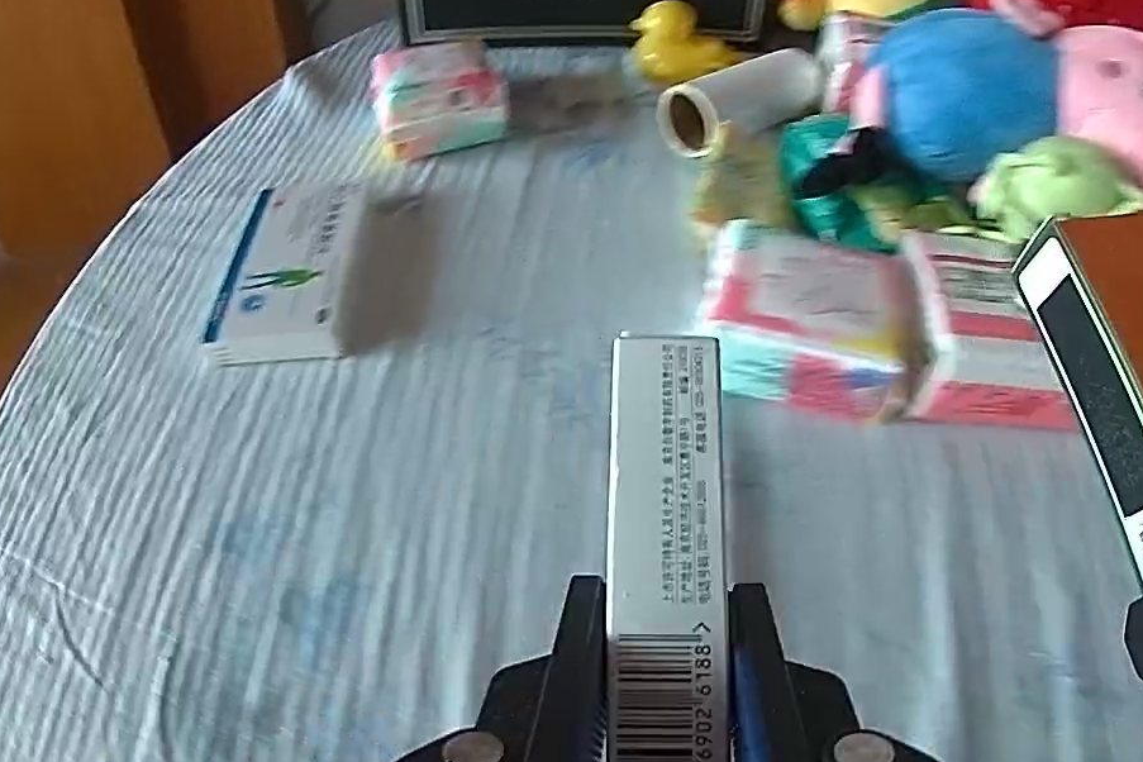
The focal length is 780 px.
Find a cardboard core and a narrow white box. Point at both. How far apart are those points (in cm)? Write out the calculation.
Cardboard core: pixel (737, 103), depth ~ 43.8 cm
Narrow white box: pixel (665, 510), depth ~ 11.4 cm
Offset across the image ~ 20.1 cm
Depth offset = 43.8 - 11.4 = 32.4 cm
Total distance = sqrt(offset across the image**2 + depth offset**2) = sqrt(20.1**2 + 32.4**2) = 38.1 cm
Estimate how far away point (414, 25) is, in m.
0.477
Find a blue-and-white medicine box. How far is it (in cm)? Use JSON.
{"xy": [281, 291], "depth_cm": 36.3}
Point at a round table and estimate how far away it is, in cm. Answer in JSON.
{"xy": [181, 562], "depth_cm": 28.5}
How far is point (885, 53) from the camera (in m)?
0.356
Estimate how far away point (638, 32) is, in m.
0.507
